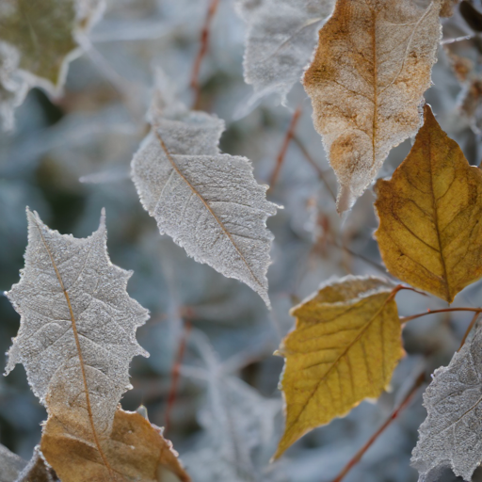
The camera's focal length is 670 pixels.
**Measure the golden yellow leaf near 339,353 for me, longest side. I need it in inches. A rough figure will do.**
2

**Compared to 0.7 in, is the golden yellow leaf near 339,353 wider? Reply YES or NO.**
YES

